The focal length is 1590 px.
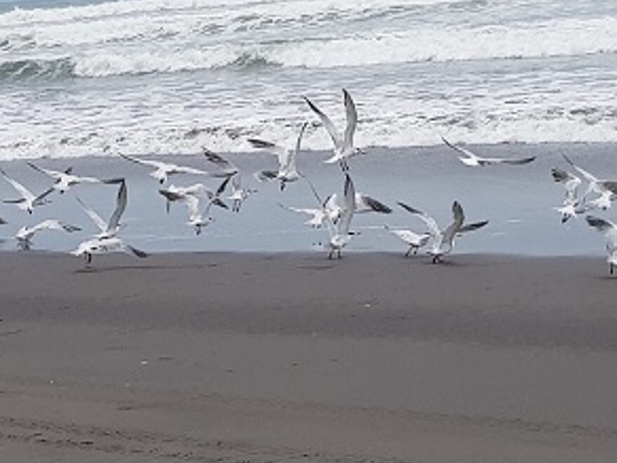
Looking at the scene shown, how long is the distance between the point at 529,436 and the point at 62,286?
420 cm

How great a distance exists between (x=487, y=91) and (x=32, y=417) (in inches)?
444

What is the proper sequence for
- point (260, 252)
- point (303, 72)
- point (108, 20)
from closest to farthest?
point (260, 252), point (303, 72), point (108, 20)

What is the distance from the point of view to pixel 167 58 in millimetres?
27483

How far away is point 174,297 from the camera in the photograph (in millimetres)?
8004

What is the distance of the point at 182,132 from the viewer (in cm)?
1588

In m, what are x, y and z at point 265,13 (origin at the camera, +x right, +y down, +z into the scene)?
(-0.93, -4.71, 34.52)

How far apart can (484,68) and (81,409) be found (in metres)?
14.3

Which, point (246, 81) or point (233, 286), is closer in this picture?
point (233, 286)

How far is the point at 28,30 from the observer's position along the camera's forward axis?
41.2 metres

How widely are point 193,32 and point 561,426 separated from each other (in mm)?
28880

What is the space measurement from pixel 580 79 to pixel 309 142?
3747 mm

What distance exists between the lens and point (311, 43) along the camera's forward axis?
2533cm

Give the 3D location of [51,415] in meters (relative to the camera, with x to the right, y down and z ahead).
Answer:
(-0.92, 0.66, 5.79)

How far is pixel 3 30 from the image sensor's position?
1710 inches

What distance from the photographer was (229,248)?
946 cm

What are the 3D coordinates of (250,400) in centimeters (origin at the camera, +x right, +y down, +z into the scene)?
(-21, 61, 580)

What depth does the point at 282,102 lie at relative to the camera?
18.5m

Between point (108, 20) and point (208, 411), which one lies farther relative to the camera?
point (108, 20)

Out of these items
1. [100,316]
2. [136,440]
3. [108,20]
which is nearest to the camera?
[136,440]

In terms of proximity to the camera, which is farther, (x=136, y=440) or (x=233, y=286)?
(x=233, y=286)

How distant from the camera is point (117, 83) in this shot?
2474 centimetres

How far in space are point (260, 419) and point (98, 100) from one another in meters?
16.7
